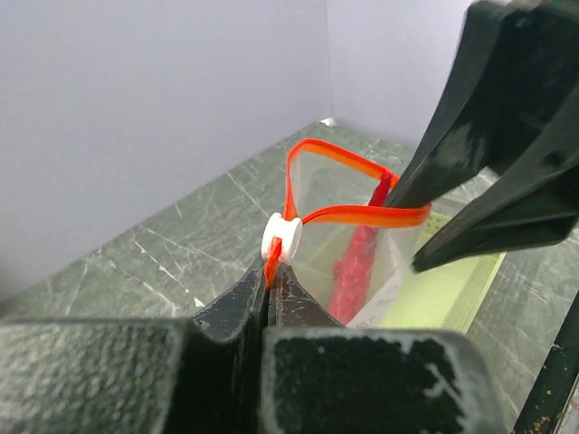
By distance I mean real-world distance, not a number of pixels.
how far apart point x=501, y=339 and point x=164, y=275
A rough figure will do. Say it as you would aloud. Fifty-two centimetres
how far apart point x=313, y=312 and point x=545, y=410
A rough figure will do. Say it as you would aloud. Forty-five centimetres
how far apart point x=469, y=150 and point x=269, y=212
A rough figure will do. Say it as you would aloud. Fifty-four centimetres
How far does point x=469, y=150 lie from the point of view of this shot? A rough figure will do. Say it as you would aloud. Twenty centimetres
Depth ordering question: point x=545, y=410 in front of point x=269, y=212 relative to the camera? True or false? True
